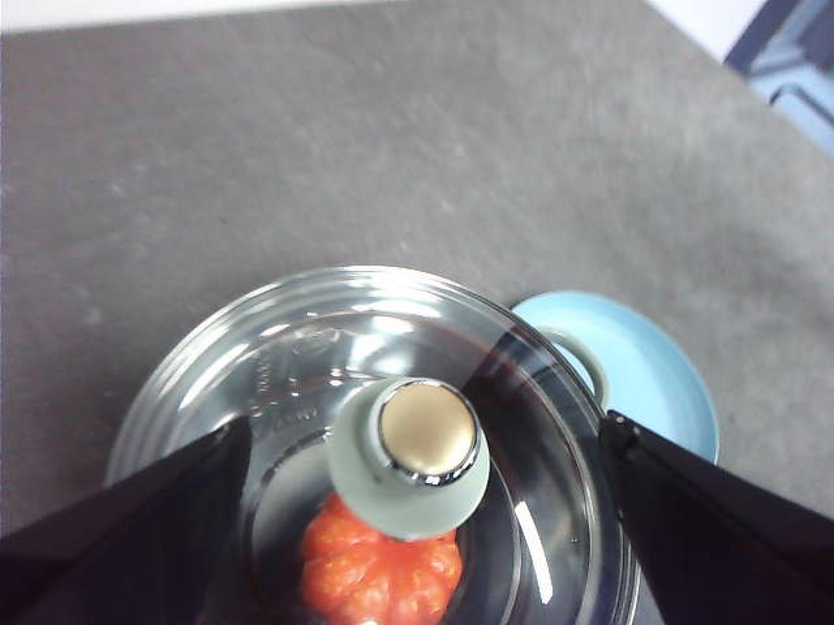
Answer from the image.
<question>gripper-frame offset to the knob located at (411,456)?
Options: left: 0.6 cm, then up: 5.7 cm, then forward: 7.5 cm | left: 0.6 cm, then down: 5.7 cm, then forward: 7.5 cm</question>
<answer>left: 0.6 cm, then down: 5.7 cm, then forward: 7.5 cm</answer>
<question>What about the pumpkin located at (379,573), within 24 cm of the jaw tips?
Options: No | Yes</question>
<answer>Yes</answer>
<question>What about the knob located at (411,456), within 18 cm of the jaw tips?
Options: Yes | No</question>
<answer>Yes</answer>
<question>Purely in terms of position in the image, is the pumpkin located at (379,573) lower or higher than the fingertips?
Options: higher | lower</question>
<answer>lower</answer>
